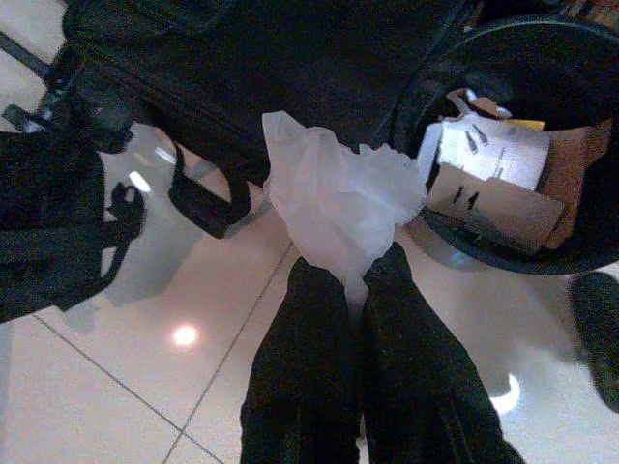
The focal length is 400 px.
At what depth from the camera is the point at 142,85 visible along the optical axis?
1.566ft

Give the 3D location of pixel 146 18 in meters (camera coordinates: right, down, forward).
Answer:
(-0.211, -0.267, 0.494)

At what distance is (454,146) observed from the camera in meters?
0.461

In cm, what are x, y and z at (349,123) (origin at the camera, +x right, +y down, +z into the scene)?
(3.7, -11.2, 41.1)

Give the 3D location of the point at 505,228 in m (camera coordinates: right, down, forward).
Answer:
(0.218, -0.002, 0.448)

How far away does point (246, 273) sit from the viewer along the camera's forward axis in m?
0.662

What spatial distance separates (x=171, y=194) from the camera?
2.210 feet

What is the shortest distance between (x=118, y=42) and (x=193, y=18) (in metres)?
0.105

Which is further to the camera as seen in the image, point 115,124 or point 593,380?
point 115,124

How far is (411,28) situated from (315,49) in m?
0.105

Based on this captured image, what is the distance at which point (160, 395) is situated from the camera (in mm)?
667

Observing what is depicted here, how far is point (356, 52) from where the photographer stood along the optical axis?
42.7 centimetres

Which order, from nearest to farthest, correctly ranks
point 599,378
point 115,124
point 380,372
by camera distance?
1. point 380,372
2. point 599,378
3. point 115,124

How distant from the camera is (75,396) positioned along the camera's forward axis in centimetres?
69.5

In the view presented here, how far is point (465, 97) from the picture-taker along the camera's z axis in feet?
1.497

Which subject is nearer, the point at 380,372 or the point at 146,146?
the point at 380,372

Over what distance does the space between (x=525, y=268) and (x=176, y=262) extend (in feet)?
1.769

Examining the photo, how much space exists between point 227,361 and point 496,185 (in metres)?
0.486

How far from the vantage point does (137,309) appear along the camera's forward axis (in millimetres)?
686

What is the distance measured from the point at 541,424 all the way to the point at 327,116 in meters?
0.528

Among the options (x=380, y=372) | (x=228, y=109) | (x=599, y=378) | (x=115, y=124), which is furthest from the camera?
(x=115, y=124)

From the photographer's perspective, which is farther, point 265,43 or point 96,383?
point 96,383

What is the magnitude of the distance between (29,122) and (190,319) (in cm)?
44.5
